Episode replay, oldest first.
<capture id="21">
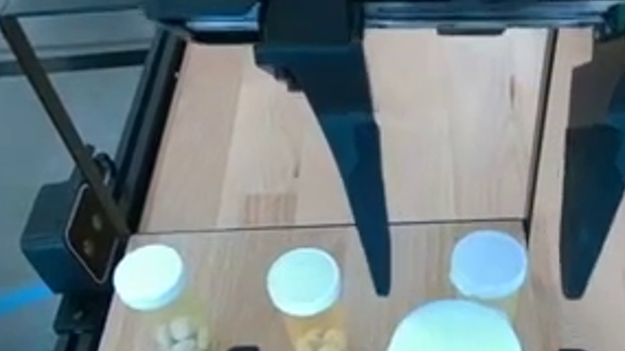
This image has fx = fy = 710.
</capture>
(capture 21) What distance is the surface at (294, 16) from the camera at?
Close to 18.8 cm.

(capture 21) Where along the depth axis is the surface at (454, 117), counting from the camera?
It's about 45.4 cm away.

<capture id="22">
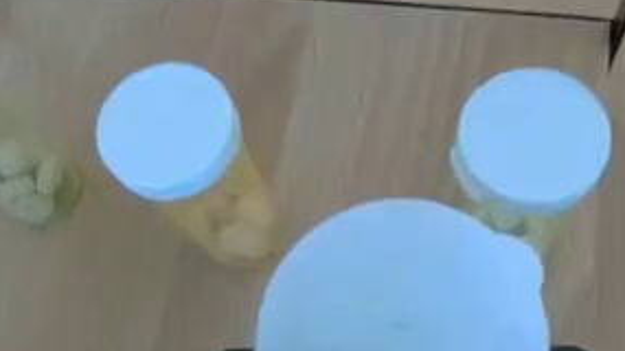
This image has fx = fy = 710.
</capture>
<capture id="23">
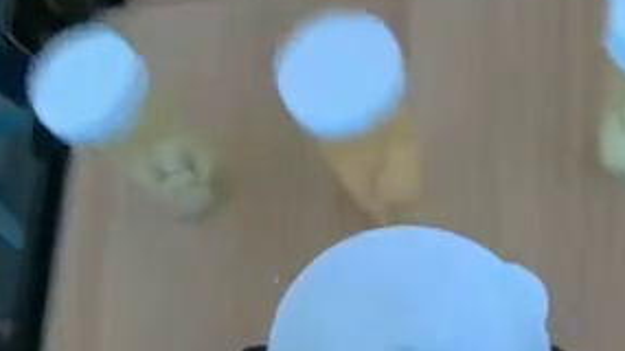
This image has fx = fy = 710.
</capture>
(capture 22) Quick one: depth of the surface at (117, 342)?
18.5 cm, roughly.

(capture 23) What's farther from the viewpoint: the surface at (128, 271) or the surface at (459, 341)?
That would be the surface at (128, 271).

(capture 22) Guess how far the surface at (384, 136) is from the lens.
Maybe 19.5 cm.

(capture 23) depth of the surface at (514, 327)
Approximately 9.0 cm.

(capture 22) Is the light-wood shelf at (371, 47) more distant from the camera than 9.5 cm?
Yep.

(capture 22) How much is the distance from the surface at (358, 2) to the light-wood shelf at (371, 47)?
The distance is about 1.6 cm.

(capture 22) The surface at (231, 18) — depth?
It's roughly 21.8 cm from the lens.

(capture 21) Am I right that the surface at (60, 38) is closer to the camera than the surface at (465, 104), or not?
Nope.

